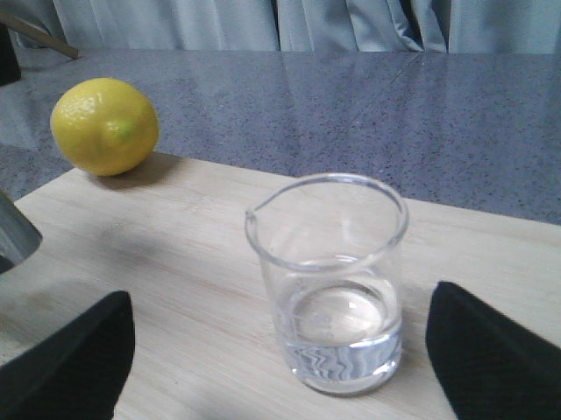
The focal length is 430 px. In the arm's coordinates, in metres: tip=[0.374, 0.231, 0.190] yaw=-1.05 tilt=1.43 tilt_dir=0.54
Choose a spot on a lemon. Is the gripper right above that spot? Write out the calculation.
Lemon: pixel (103, 122)
Where the gripper would land: (306, 413)
Gap right in the image ≈ -0.105 m
Gap up in the image ≈ 0.165 m
Image right, in the arm's axes = (cos(yaw), sin(yaw)) = (cos(-1.05), sin(-1.05)) = (0.498, -0.867)
Image up, in the arm's axes = (-sin(yaw), cos(yaw)) = (0.867, 0.498)
Move = gap right × image right + gap up × image up = -0.105 × (0.498, -0.867) + 0.165 × (0.867, 0.498) = (0.091, 0.173) m
Target = tip + move = (0.374, 0.231) + (0.091, 0.173) = (0.465, 0.404) m
Distance to move = √(0.091² + 0.173²) = 0.195 m
Lined up (within 0.02 m)? 0.195 ≥ 0.02, so no
